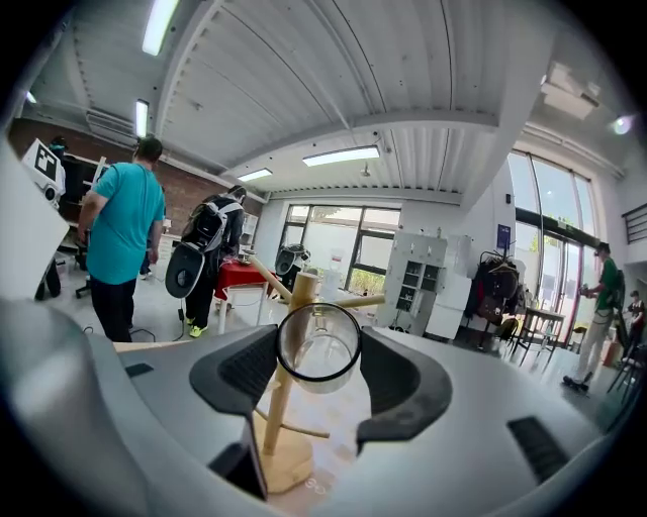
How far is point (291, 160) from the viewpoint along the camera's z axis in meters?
2.907

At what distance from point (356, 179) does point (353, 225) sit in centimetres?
116.2

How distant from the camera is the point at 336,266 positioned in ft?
11.338

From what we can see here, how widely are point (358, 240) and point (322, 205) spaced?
1.589m

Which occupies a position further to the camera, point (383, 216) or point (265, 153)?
point (383, 216)

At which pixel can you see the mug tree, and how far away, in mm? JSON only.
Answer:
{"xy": [286, 384], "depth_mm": 133}

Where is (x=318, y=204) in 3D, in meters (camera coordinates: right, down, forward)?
(-0.084, -1.518, 4.443)

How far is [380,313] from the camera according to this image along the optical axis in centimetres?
257.6

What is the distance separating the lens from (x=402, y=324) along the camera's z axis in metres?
2.365

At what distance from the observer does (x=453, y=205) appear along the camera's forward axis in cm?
245.2

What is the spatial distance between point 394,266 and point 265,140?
3306 millimetres

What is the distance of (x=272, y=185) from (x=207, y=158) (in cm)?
203.7

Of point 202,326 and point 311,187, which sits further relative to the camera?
point 311,187

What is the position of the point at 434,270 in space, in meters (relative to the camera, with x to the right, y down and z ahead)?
(1.894, 0.253, 2.236)

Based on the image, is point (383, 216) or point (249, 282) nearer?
point (249, 282)

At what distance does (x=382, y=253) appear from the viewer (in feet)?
11.090

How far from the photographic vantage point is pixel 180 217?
3.363 m

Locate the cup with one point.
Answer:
[320, 348]

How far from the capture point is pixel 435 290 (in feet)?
7.125
